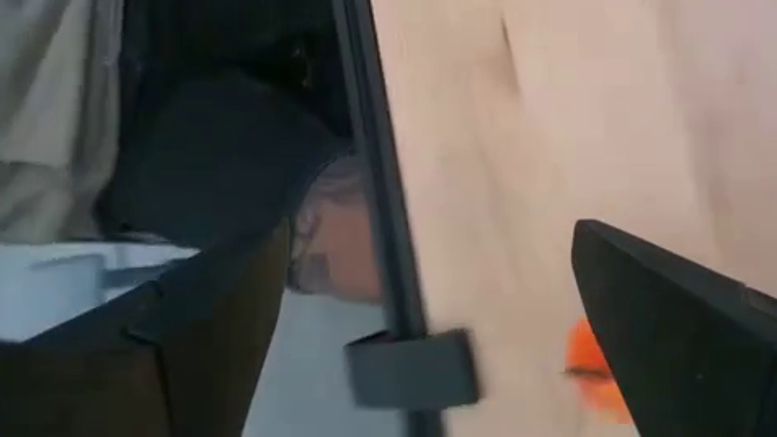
Q1. At which pixel can you see an edge rail, and how far away, in m? Write "skip" for anything that's not in the picture.
A1. (371, 178), 0.23 m

